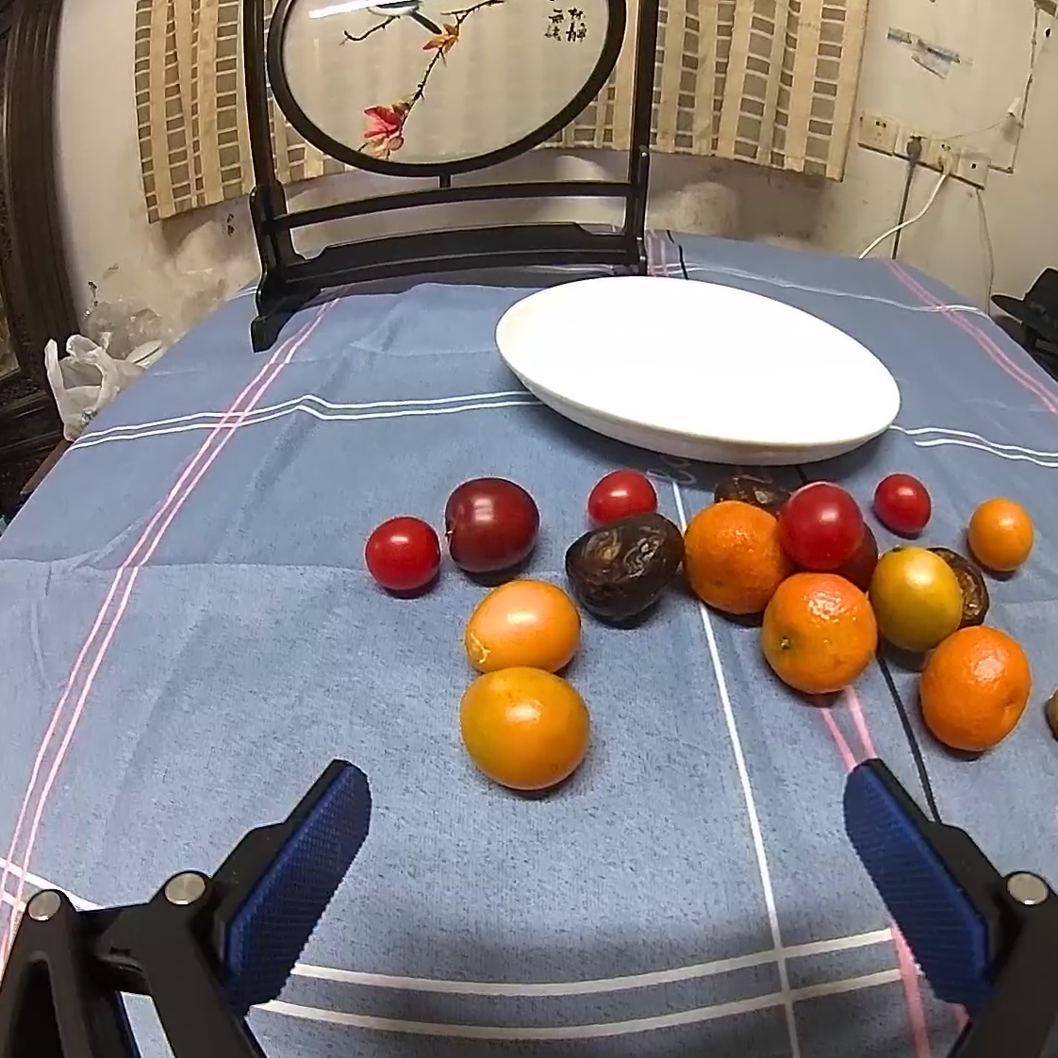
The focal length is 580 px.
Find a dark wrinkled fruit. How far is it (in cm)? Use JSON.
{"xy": [621, 566], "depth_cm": 20.9}
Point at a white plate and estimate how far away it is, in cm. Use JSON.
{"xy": [669, 365], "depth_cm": 36.4}
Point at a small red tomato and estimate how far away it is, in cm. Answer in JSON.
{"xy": [820, 519], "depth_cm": 18.6}
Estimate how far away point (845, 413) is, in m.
0.34
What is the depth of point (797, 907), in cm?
15.0
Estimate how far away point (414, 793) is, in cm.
17.3
